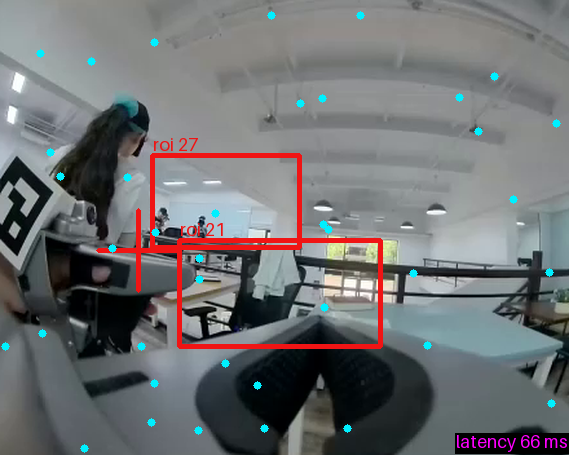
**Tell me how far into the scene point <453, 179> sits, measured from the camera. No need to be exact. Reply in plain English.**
The depth is 4.3 metres.

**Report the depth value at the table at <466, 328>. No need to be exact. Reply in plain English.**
I'd estimate 0.6 metres.

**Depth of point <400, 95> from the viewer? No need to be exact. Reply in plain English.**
Estimated at 2.5 metres.

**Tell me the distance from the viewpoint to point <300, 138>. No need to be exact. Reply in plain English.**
Somewhere near 4.5 metres.

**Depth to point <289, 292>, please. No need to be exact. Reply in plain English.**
Around 1.4 metres.

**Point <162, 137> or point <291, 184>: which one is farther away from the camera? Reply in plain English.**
Point <291, 184>, by depth.

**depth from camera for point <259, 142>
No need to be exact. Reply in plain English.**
The depth is 4.4 metres.

